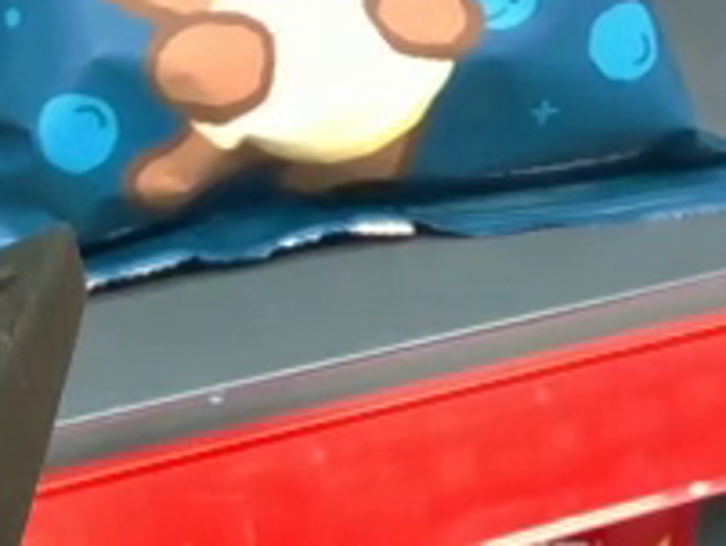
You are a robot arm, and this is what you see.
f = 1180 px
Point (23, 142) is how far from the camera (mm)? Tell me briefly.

Close to 233 millimeters.

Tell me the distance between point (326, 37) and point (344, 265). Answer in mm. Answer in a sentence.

It's about 53 millimeters.

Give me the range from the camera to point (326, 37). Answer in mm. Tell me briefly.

238 millimeters, roughly.

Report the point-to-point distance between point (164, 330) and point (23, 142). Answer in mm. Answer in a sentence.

That's roughly 47 millimeters.

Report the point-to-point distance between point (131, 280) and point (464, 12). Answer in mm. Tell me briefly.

Around 93 millimeters, point to point.

